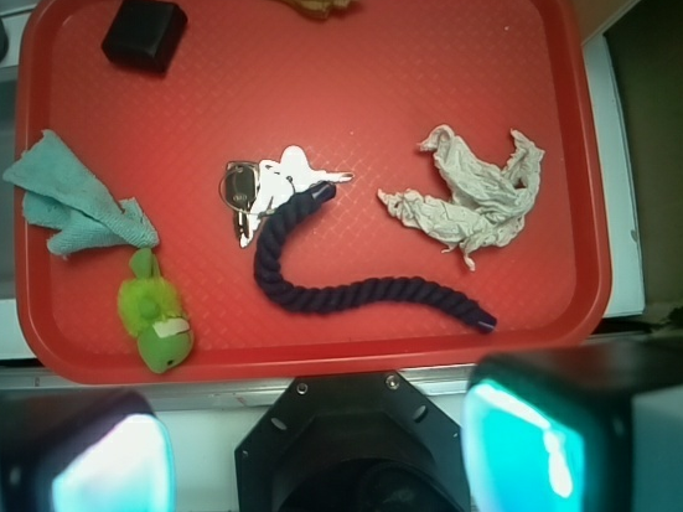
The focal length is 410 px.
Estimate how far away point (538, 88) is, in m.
0.284
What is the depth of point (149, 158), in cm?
27.6
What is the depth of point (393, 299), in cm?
26.8
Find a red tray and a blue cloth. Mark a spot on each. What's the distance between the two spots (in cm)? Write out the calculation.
Red tray: at (316, 89), depth ≈ 28.1 cm
Blue cloth: at (76, 203), depth ≈ 25.4 cm
Offset in the image plane ≈ 17.4 cm
Depth offset = 28.1 − 25.4 = 2.7 cm
Total distance = √(offset in the image plane² + depth offset²) = √(17.4² + 2.7²) = 17.6 cm
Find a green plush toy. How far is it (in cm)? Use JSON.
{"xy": [154, 314], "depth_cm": 25.1}
